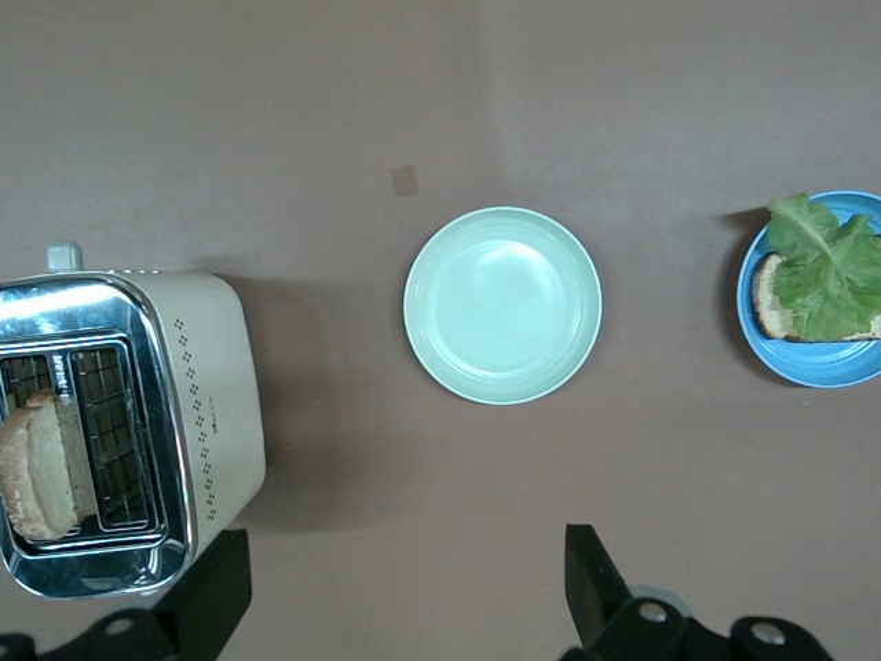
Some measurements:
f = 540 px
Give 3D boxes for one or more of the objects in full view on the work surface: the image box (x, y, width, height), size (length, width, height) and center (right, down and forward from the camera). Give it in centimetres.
mint green plate: [403, 207, 199, 198]; [19.7, 19.7, 1.9]; [6.4, -2.4, 55.5] cm

